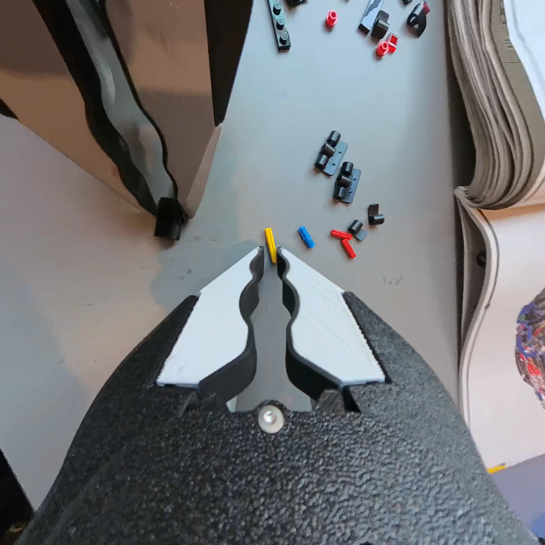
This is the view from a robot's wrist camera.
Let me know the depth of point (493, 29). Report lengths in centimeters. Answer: 14.2 centimetres
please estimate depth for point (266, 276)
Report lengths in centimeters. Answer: 15.8 centimetres
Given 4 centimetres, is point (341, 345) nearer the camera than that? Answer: no
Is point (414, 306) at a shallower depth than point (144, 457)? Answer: no
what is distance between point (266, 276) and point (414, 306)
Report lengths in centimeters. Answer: 12.4 centimetres
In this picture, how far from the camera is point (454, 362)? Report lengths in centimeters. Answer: 19.9 centimetres
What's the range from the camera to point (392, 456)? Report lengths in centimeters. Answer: 4.6 centimetres
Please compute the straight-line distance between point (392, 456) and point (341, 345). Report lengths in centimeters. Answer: 3.1 centimetres
